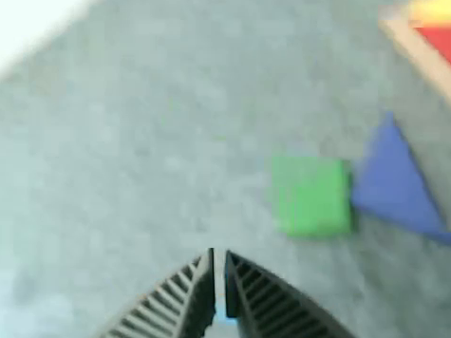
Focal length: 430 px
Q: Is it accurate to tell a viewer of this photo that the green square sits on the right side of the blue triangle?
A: no
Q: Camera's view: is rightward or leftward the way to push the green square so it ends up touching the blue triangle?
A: rightward
